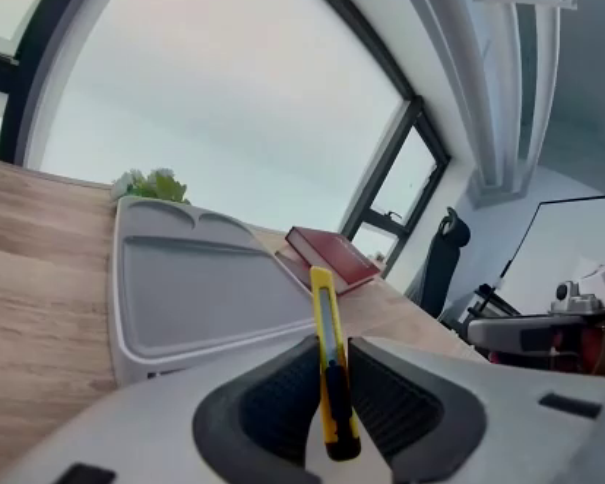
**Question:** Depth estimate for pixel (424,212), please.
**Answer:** 191.6 cm

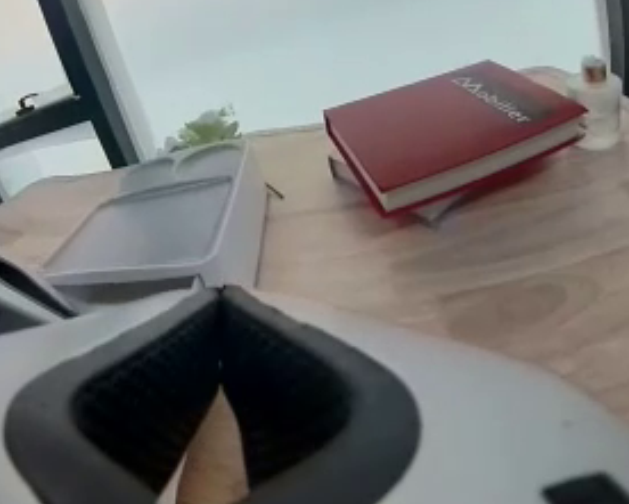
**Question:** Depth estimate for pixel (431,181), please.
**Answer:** 31.0 cm

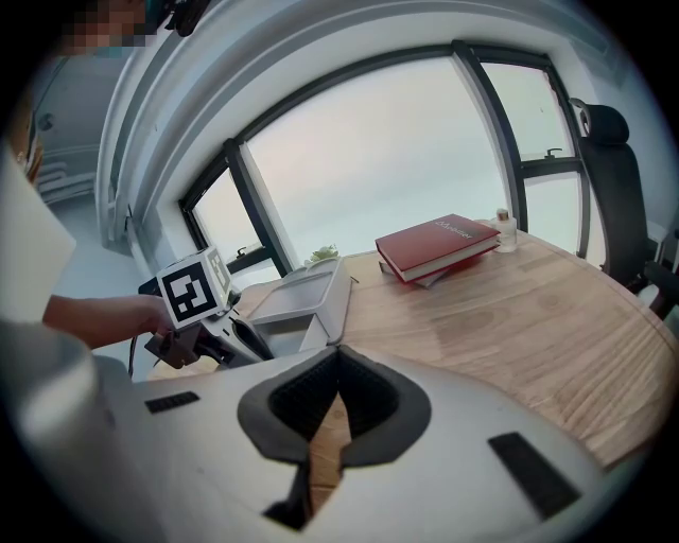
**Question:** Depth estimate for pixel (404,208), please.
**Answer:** 87.5 cm

